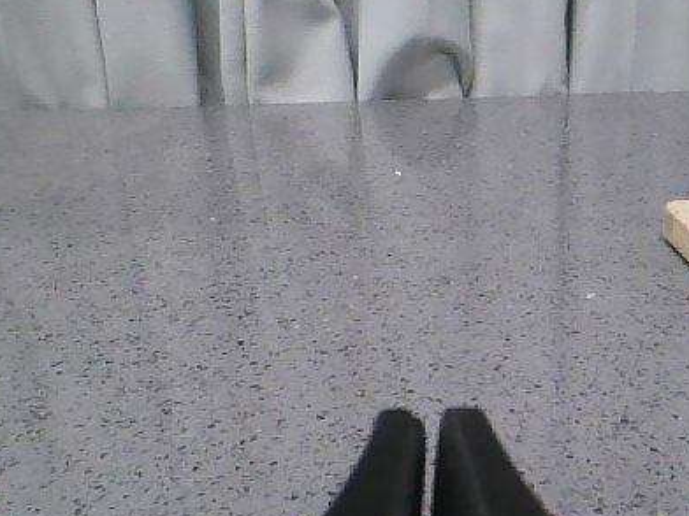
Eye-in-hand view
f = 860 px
Q: distance between the spot at pixel (283,379) and the spot at pixel (294,309)?
(A) 4.5 in
(B) 0.5 in
(C) 1.1 in
(D) 2.2 in
(D) 2.2 in

The spot at pixel (422,279) from the spot at pixel (248,107), distance?
(A) 6.7 in
(B) 14.2 in
(B) 14.2 in

Using depth, how far is the spot at pixel (32,237) from the spot at pixel (682,515)?
(A) 6.9 in
(B) 54.6 in
(C) 13.7 in
(D) 27.3 in
(C) 13.7 in

How much distance separates the camera from the spot at pixel (248,107)?
(A) 55.3 in
(B) 110.3 in
(C) 27.8 in
(C) 27.8 in

From this vantage point, how far off is the spot at pixel (368,43)?
(A) 27.6 in
(B) 9.7 in
(C) 16.4 in
(D) 46.6 in
(A) 27.6 in

What's the depth of the spot at pixel (422,279) in this frame?
(A) 15.3 in
(B) 57.3 in
(C) 29.6 in
(A) 15.3 in

Camera distance of the spot at pixel (283,379)?
(A) 20.2 in
(B) 12.5 in
(B) 12.5 in

Is the spot at pixel (294,309) less than 7 in from the camera?
(A) No
(B) Yes
(A) No

